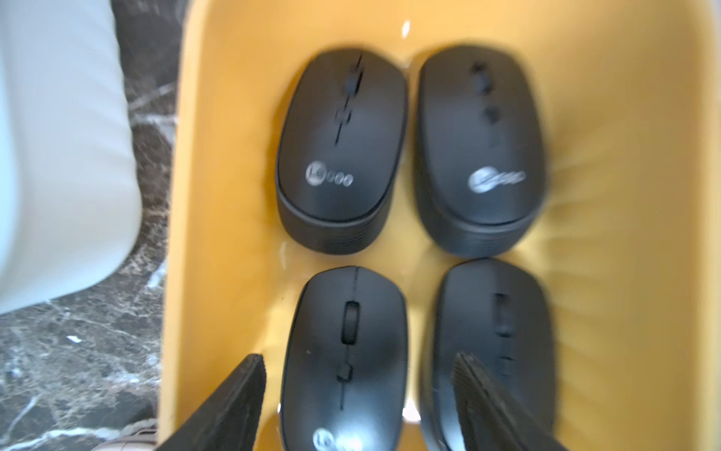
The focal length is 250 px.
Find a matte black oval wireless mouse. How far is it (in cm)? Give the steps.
Pixel: (479, 158)
Edge pixels: (478, 257), (483, 47)
Apparent span = sqrt((483 - 478)^2 + (257 - 47)^2) = 210 px
True span: about 9.1 cm
Depth = focal length * true span / apparent span = 250 * 9.1 / 210 = 10.8 cm
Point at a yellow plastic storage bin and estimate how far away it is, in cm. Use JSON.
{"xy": [619, 248], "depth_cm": 9.3}
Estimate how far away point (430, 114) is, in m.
0.114
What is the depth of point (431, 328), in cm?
12.1
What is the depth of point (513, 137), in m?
0.109
